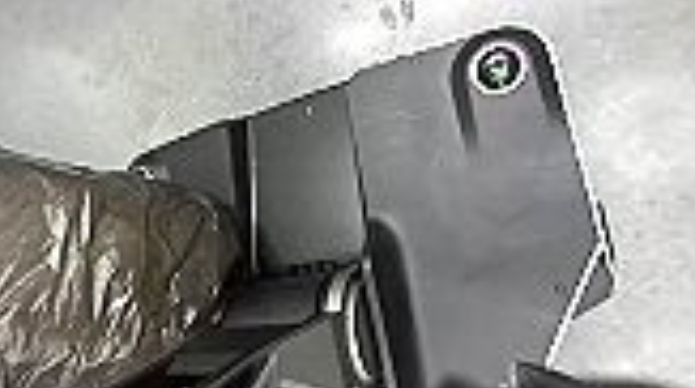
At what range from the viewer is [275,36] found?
0.823 meters

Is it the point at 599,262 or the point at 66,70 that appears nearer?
the point at 599,262

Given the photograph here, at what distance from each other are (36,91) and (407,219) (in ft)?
4.200

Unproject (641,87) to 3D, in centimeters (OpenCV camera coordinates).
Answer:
(44.7, -16.2, 58.9)

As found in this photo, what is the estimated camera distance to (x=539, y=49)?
390mm

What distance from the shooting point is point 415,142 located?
1.429 ft

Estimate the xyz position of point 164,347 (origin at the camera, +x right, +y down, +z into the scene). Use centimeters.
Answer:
(-17.6, 14.8, 36.7)

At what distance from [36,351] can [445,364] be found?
0.375 metres

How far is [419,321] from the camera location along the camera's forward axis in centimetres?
41.1

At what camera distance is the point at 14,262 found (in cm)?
31.7

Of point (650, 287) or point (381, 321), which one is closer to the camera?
point (381, 321)

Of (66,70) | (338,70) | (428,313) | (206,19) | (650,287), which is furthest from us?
(66,70)

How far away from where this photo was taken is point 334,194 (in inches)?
20.10

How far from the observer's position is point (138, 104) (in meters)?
0.984

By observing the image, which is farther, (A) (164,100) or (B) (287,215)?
(A) (164,100)

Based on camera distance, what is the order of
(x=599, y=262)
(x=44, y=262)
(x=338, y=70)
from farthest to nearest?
1. (x=338, y=70)
2. (x=599, y=262)
3. (x=44, y=262)

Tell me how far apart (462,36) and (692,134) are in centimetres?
37.7

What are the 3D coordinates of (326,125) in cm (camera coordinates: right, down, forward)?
(-3.0, -9.6, 54.0)

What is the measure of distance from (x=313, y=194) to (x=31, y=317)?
0.318 m

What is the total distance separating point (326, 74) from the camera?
78.1cm

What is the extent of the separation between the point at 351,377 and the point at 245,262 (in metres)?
0.238

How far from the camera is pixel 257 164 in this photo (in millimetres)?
581

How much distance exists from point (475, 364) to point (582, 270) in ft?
0.454
